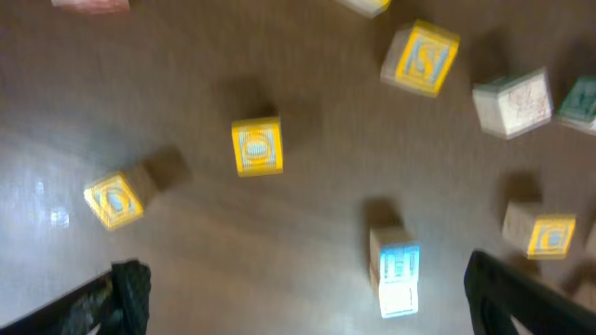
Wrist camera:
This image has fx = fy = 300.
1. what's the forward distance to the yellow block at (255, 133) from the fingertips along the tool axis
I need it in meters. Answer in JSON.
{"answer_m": 0.113}
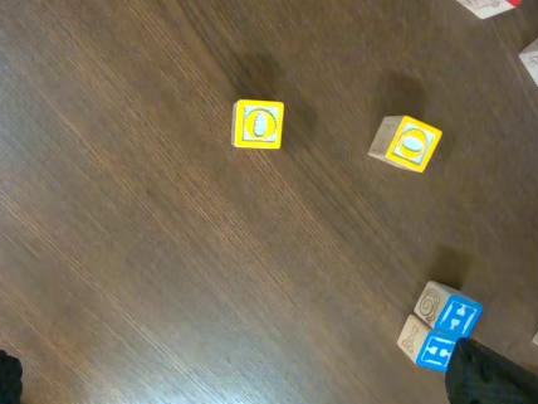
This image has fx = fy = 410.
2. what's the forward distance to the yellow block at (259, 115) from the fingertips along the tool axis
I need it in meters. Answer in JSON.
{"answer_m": 0.201}
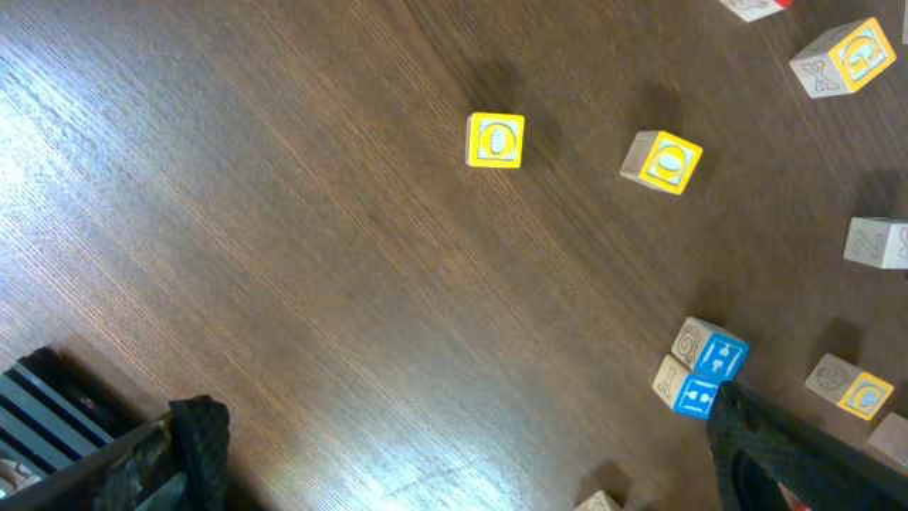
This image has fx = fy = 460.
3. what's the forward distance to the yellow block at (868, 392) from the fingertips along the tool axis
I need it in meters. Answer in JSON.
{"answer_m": 0.178}
